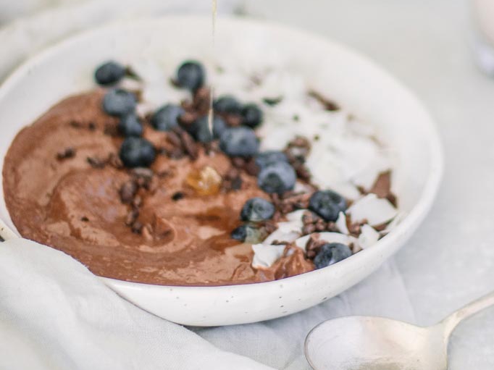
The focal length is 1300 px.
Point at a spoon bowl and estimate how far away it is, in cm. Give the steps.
Position in the image: (378, 355)
Opposite edges: (304, 348), (448, 363)
Apparent span = √((448 − 304)² + (363 − 348)²) = 145 px
Real span ≈ 6.1 cm
Depth = focal length × real span ÷ apparent span = 1300 × 6.1 ÷ 145 = 54.7 cm
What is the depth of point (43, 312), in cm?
53.0
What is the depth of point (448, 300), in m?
0.594
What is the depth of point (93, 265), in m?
0.552
